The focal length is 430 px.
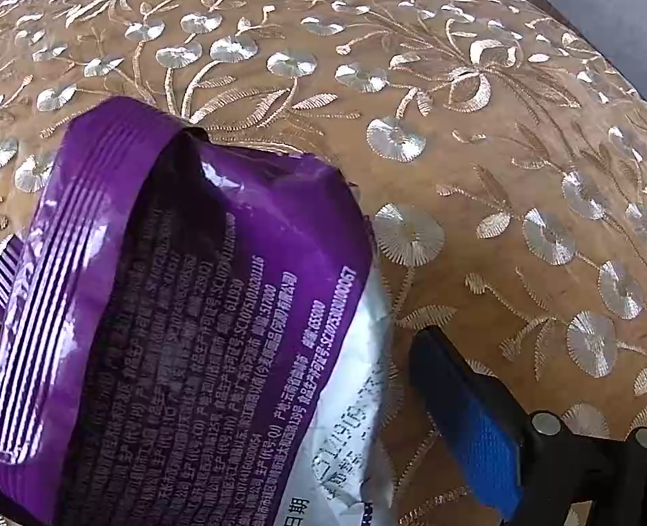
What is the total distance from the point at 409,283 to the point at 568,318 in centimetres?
6.0

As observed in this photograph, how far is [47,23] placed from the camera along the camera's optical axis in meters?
0.22

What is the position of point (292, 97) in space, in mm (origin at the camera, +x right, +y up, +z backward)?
(-12, 71, -175)

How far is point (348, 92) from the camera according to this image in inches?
7.04

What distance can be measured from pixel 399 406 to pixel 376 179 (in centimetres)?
8.0

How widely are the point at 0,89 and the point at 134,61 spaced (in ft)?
0.29

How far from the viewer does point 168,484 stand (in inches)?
2.52

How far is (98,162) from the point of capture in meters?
0.06

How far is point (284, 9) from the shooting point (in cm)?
22.0

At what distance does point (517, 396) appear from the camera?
115 millimetres

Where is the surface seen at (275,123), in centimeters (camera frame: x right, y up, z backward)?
(-1.9, 5.6, -16.5)

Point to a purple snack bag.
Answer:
[182,321]

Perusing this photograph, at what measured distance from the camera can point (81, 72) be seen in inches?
7.26

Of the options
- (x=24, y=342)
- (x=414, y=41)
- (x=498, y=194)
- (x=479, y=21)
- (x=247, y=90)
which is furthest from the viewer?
(x=479, y=21)

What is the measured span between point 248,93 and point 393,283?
0.348 feet

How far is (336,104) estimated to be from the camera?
0.570 ft

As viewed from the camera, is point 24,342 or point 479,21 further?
point 479,21

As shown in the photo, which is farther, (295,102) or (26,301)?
(295,102)
